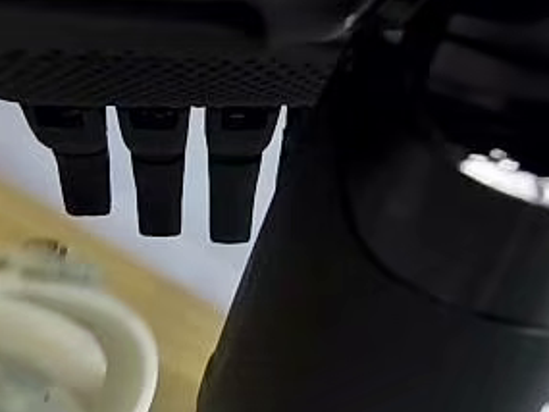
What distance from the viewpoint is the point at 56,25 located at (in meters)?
0.06

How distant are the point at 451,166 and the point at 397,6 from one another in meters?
0.02

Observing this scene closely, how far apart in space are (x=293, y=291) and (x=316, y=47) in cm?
3.0

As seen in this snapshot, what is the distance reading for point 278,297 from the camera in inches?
3.00

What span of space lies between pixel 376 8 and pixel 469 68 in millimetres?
11

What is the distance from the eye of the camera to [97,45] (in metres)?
0.06

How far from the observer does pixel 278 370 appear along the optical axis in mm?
78

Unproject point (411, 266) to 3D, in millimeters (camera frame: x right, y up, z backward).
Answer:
(15, -7, -68)

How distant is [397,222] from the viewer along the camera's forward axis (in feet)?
0.22

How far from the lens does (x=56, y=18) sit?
59 millimetres

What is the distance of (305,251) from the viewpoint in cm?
7.3

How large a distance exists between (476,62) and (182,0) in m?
0.03

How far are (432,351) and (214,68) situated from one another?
0.142ft

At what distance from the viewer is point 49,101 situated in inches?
3.31

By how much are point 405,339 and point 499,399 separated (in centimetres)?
1.4

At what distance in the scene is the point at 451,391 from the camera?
0.07 meters

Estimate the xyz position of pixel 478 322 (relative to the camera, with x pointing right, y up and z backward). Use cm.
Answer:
(2.3, -1.3, -7.0)

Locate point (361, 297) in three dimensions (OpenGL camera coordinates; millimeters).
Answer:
(10, -11, -71)
